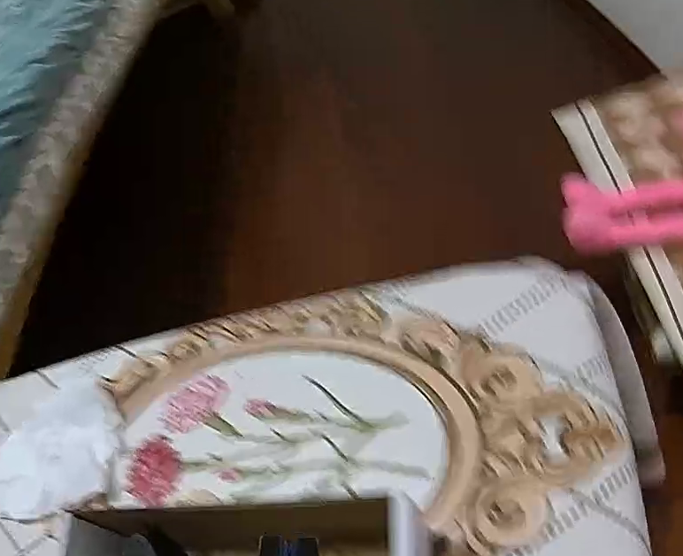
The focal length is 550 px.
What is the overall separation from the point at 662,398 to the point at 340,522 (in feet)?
2.05

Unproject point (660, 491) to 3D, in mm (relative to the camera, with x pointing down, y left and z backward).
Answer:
(246, -425, -584)

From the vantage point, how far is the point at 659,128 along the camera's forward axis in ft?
2.13

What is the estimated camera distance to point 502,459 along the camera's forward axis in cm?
25.9

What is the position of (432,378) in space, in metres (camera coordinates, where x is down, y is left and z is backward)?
(0.055, -0.051, -0.299)

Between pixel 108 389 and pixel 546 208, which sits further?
pixel 546 208

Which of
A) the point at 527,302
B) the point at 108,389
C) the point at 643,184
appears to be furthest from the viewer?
the point at 643,184

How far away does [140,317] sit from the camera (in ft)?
3.47

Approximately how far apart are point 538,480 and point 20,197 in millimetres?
706

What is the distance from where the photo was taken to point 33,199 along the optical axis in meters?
0.67

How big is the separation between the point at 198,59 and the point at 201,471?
177.5 cm

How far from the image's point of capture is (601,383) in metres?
0.27

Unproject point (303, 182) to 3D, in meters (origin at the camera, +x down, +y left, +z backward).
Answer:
(-0.205, 0.076, -1.156)

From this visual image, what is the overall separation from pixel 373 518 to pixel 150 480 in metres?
0.17

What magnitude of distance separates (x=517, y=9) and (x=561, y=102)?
0.51m

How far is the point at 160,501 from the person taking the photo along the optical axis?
300mm

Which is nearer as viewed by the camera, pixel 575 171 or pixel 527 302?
pixel 527 302

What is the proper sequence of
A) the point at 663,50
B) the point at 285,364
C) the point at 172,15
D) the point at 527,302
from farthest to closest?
1. the point at 172,15
2. the point at 663,50
3. the point at 285,364
4. the point at 527,302

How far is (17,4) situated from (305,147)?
0.80 meters

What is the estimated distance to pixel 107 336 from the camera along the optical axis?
1.06 m

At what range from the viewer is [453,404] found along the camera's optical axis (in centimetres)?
28.6

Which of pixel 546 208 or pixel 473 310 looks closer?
pixel 473 310

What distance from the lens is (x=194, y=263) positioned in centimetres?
110.4
